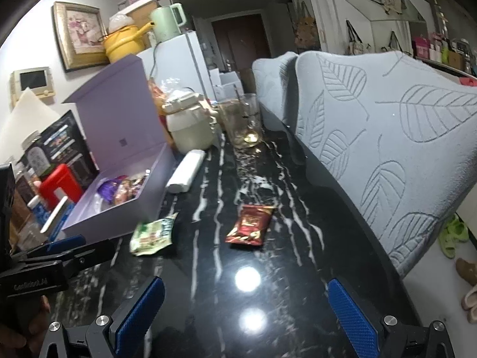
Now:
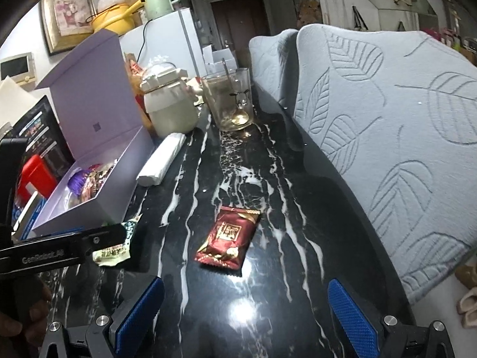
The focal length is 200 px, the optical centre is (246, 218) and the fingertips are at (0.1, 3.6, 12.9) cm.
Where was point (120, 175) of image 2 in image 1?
[153, 183]
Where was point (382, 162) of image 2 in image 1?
[367, 165]
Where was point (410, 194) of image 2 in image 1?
[389, 187]
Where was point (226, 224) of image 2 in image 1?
[249, 215]
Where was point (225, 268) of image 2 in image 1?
[250, 245]
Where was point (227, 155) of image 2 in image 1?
[243, 167]
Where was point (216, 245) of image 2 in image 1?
[242, 230]
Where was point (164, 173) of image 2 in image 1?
[191, 181]
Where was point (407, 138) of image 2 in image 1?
[385, 144]
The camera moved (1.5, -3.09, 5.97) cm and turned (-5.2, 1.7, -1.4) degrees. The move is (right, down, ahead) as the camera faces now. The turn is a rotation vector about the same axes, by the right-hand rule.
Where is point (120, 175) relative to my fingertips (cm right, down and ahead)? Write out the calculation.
Match in image 1: (153, 183)
Lens distortion: too large to triangulate
Depth by eye ≈ 24.1 cm
Right of the camera ≈ -18.1 cm
Down from the camera ≈ -6.1 cm
Offset = (right, down, depth) - fingertips = (-18.1, -6.1, 24.1) - (0.1, 3.6, 12.9) = (-18.2, -9.7, 11.2) cm
Is that point where the fingertips would close? no
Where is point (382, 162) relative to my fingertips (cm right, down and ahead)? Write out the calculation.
Match in image 1: (367, 165)
Lens distortion: too large to triangulate
Depth by eye ≈ 19.4 cm
Right of the camera ≈ 16.4 cm
Down from the camera ≈ -6.8 cm
Offset = (right, down, depth) - fingertips = (16.4, -6.8, 19.4) - (0.1, 3.6, 12.9) = (16.3, -10.4, 6.5) cm
Is that point where the fingertips would close? no
